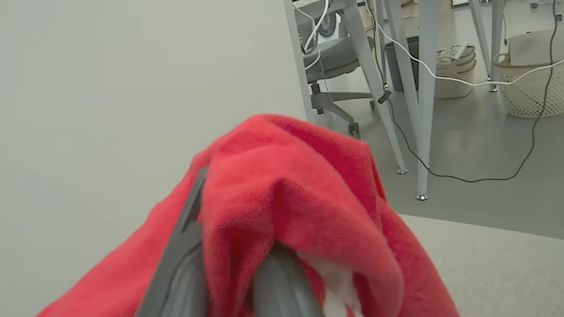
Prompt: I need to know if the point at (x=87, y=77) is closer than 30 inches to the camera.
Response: Yes.

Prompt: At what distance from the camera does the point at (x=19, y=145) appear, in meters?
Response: About 0.416 meters.

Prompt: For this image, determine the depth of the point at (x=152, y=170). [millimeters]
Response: About 568 millimeters.

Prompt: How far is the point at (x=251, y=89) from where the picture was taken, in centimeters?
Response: About 71.2 centimeters.

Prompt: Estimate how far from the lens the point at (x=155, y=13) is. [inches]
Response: About 21.1 inches.

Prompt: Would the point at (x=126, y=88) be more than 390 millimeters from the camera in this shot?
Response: Yes.

